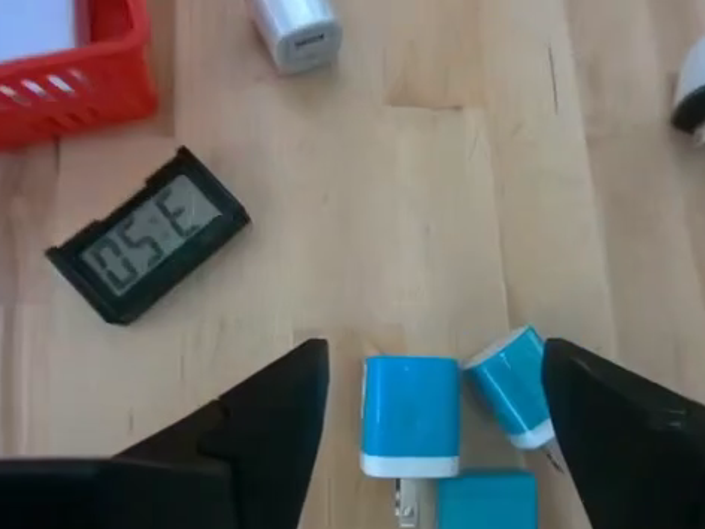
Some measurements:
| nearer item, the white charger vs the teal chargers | the teal chargers |
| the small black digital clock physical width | 3.5 cm |
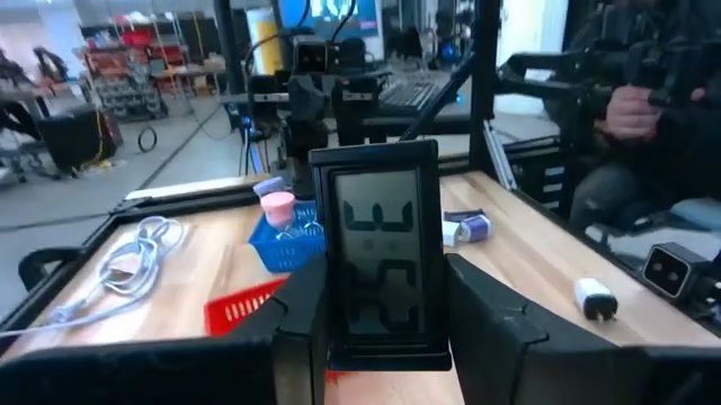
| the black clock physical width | 3.1 cm |
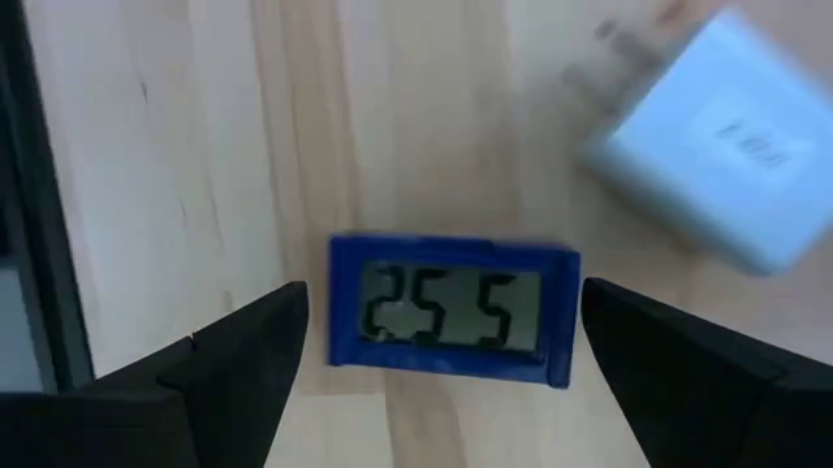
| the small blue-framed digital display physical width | 3.6 cm |
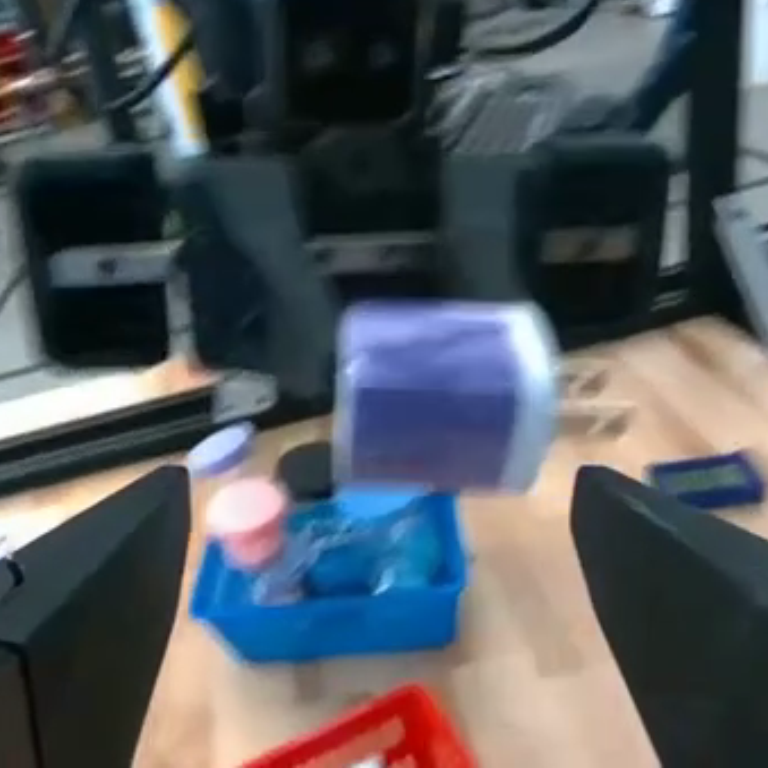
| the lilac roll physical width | 3.6 cm |
